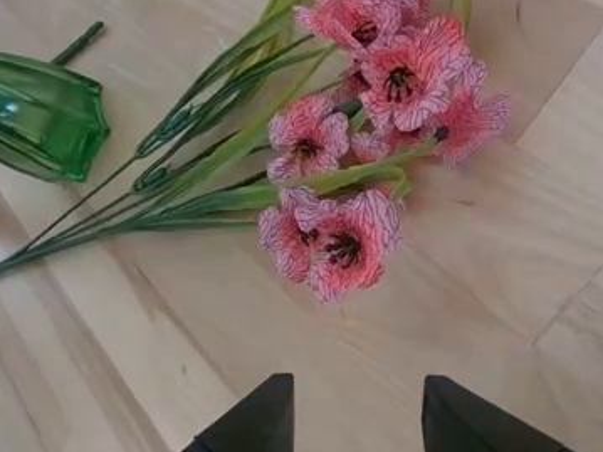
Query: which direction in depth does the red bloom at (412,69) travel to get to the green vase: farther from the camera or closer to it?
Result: farther
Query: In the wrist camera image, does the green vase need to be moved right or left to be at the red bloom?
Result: right
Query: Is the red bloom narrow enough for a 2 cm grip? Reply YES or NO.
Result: NO.
